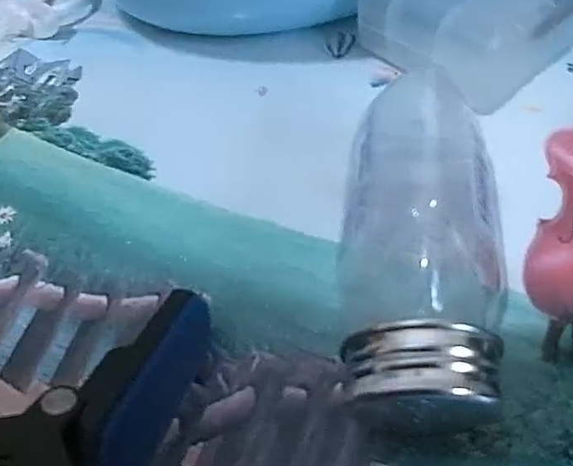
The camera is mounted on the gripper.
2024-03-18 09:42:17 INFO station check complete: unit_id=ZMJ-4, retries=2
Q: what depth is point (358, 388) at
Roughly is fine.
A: About 9 cm.
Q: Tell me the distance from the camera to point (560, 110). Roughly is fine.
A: Roughly 16 cm.
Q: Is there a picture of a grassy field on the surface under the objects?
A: Yes, there is.
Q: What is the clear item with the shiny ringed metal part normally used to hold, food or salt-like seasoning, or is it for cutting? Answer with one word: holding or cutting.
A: Holding
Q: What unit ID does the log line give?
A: ZMJ-4
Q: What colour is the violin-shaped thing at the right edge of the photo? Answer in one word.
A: Red
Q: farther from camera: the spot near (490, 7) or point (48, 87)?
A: It's point (48, 87).
